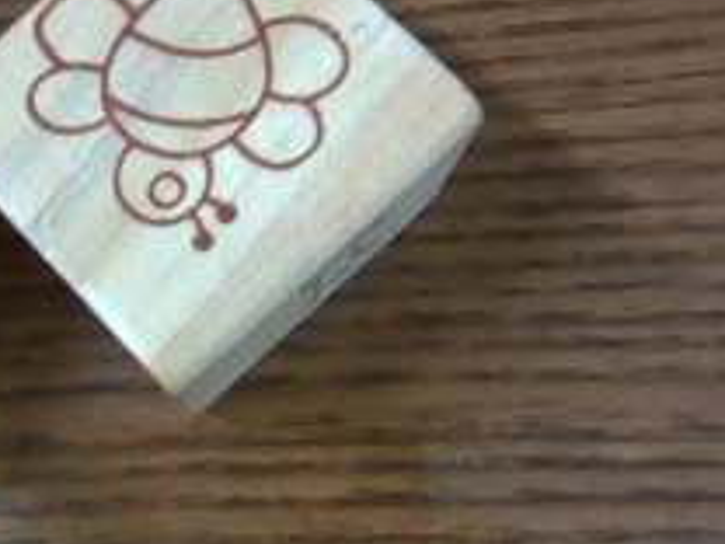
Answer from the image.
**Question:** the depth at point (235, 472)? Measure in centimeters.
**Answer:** Approx. 10.9 cm.

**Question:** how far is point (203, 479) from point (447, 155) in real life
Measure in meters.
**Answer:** Approx. 0.041 m.

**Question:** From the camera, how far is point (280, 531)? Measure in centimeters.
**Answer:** Approx. 10.8 cm.

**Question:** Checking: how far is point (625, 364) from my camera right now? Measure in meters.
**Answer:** Approx. 0.113 m.

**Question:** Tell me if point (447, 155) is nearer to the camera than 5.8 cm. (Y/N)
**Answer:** N.

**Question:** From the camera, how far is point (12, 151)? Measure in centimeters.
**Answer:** Approx. 8.2 cm.

